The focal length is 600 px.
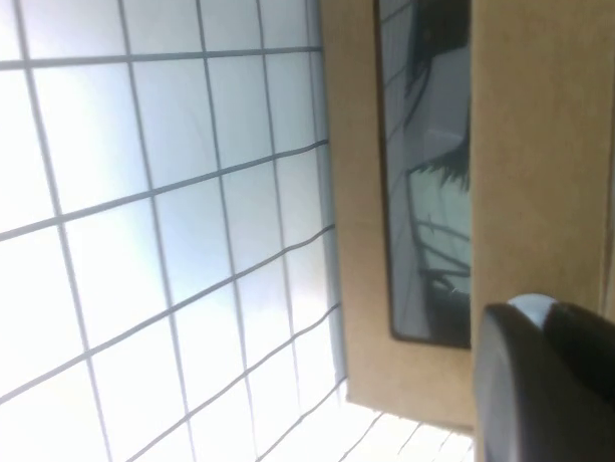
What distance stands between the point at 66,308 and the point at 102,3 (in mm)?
105

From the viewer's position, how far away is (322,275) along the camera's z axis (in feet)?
1.121

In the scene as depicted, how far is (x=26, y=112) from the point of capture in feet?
0.617

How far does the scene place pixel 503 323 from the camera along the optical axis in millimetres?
104

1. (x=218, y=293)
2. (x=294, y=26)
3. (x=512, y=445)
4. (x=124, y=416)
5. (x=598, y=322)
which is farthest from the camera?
(x=294, y=26)

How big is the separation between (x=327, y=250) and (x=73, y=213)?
0.549 ft

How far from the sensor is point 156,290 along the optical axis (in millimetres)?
237

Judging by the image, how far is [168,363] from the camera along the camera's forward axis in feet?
0.803

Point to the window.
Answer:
(428, 188)

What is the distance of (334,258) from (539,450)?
286 mm

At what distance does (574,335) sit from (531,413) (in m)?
0.040

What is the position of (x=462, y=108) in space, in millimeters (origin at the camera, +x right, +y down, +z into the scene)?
(80, -63, 316)

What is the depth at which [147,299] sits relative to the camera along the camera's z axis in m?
0.234

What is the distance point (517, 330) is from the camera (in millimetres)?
101

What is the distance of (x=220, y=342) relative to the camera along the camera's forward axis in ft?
0.890

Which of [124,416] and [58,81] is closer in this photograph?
[58,81]

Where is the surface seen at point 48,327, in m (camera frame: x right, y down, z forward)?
(-0.085, 0.032, 0.199)

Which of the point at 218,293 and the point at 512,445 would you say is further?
the point at 218,293
